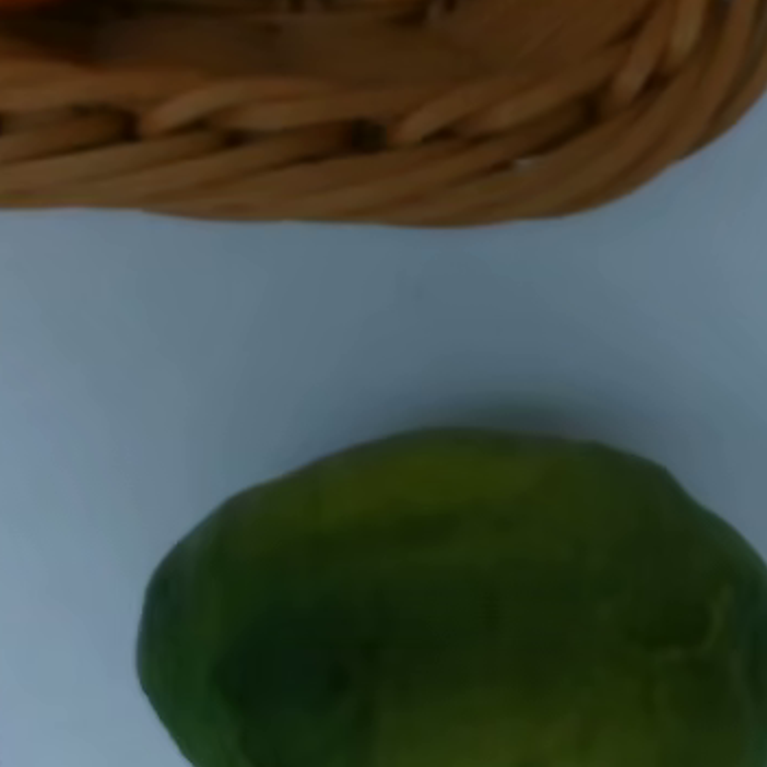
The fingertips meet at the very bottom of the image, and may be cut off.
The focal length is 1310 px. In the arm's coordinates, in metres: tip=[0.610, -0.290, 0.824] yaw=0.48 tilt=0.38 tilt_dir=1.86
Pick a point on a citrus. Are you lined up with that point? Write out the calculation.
Citrus: pixel (470, 667)
Where the gripper would land: (450, 702)
Offset right in the picture ≈ 0.003 m
Offset up in the picture ≈ 0.003 m
Picture right, in the arm's axes = (cos(yaw), sin(yaw)) = (cos(0.48), sin(0.48)) = (0.887, 0.462)
Picture up, in the arm's axes = (-sin(yaw), cos(yaw)) = (-0.462, 0.887)
Move = offset right × picture right + offset up × picture up = 0.003 × (0.887, 0.462) + 0.003 × (-0.462, 0.887) = (0.001, 0.004) m
New position = tip + move = (0.610, -0.290) + (0.001, 0.004) = (0.611, -0.286) m
Length of the move = √(0.001² + 0.004²) = 0.004 m
Lined up (within 0.02 m)? 0.004 < 0.02, so yes
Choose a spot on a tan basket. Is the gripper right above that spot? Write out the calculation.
Tan basket: pixel (269, 101)
Where the gripper would land: (450, 702)
Offset right in the picture ≈ -0.017 m
Offset up in the picture ≈ 0.062 m
Picture right, in the arm's axes = (cos(yaw), sin(yaw)) = (cos(0.48), sin(0.48)) = (0.887, 0.462)
Picture up, in the arm's axes = (-sin(yaw), cos(yaw)) = (-0.462, 0.887)
Move = offset right × picture right + offset up × picture up = -0.017 × (0.887, 0.462) + 0.062 × (-0.462, 0.887) = (-0.044, 0.047) m
New position = tip + move = (0.610, -0.290) + (-0.044, 0.047) = (0.566, -0.243) m
Length of the move = √((-0.044)² + 0.047²) = 0.064 m
Lined up (within 0.02 m)? 0.064 ≥ 0.02, so no
